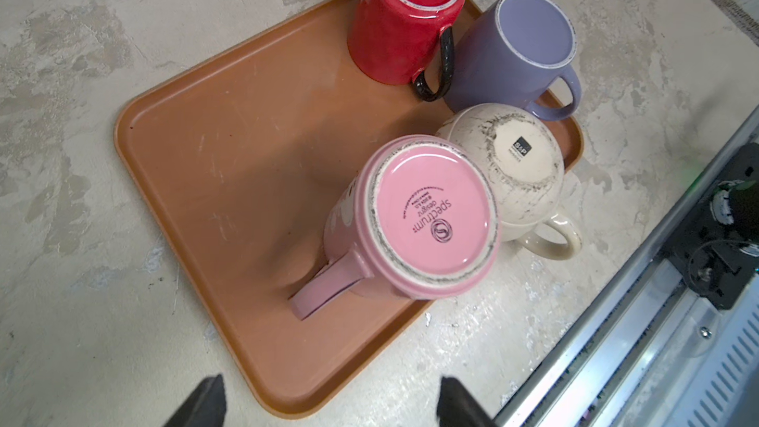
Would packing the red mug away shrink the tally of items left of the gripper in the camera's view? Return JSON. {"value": "no"}
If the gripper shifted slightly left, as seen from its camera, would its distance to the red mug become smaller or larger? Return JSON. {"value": "larger"}
